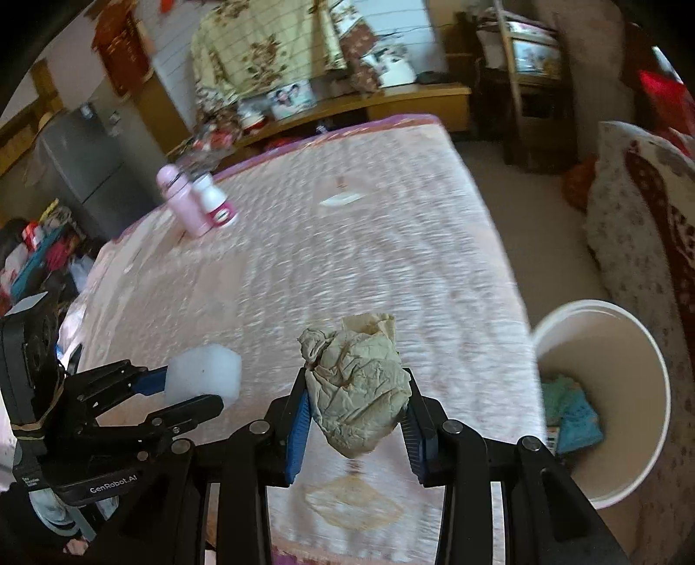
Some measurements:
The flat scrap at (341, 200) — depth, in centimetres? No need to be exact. Roughly 38 cm.
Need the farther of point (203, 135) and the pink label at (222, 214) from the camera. Point (203, 135) is deeper.
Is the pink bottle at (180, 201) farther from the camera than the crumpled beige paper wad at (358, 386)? yes
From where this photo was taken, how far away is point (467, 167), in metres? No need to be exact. The camera is 1.14 m from point (467, 167).
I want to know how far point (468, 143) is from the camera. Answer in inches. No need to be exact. Approximately 51 in.
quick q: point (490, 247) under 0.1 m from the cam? no
